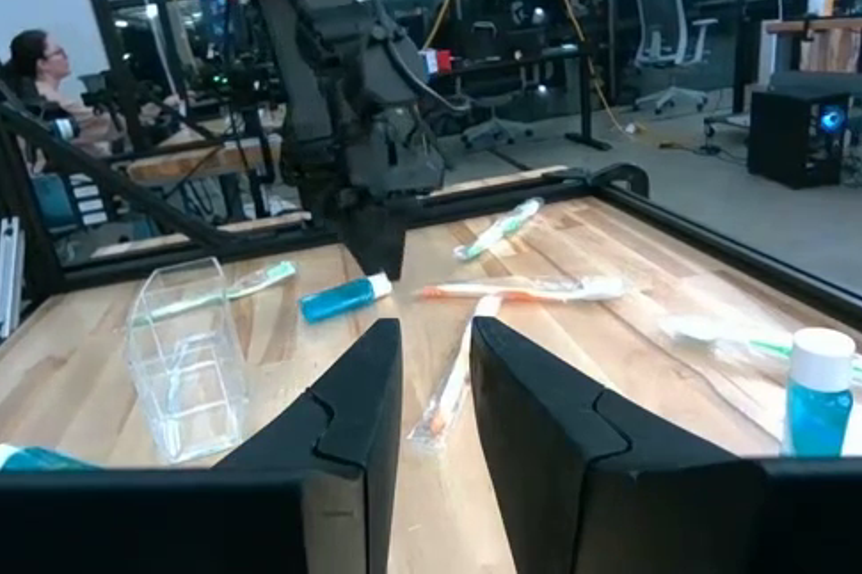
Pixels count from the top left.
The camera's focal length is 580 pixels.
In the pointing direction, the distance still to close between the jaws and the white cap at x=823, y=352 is 12 centimeters.
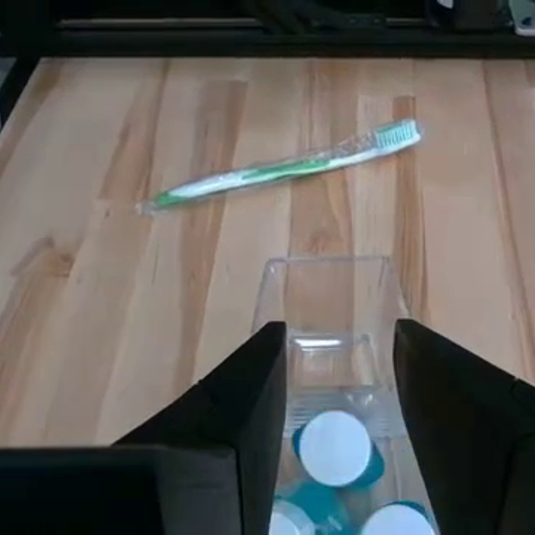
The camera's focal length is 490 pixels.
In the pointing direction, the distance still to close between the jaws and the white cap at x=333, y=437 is 3 centimeters.
